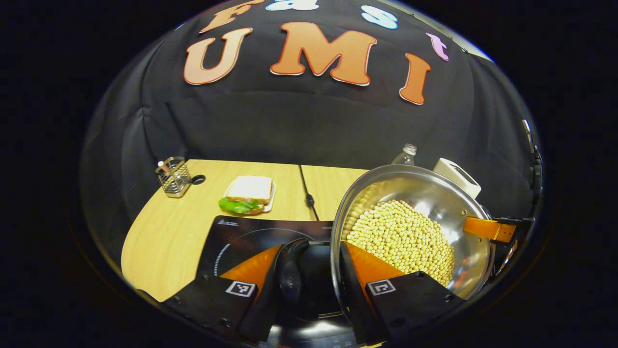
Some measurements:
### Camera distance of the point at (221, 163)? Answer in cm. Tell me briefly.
Its depth is about 54.0 centimetres.

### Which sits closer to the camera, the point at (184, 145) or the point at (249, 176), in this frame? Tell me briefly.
Should be the point at (249, 176).

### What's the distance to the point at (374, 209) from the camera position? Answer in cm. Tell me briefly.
Estimated at 19.1 centimetres.

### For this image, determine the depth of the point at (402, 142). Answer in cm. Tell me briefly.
Depth: 61.4 centimetres.

